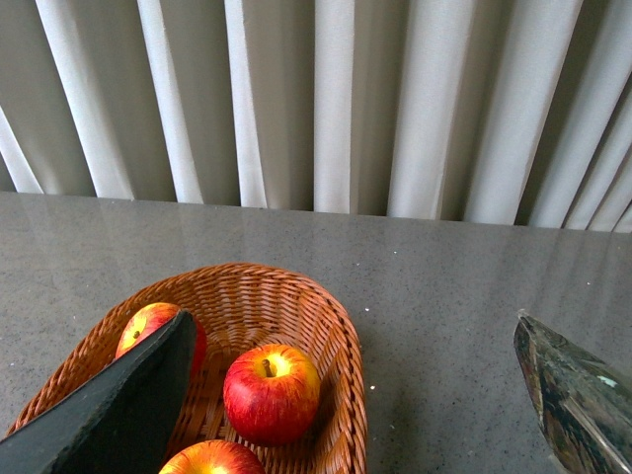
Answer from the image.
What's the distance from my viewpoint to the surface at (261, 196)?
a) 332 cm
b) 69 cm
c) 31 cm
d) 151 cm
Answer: b
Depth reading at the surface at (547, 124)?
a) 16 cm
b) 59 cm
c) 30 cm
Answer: b
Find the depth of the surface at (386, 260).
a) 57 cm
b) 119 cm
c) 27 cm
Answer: a
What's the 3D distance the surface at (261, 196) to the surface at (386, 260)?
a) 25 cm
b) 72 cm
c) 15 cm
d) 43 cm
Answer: a
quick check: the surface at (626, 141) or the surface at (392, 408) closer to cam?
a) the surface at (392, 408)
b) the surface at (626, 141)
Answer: a
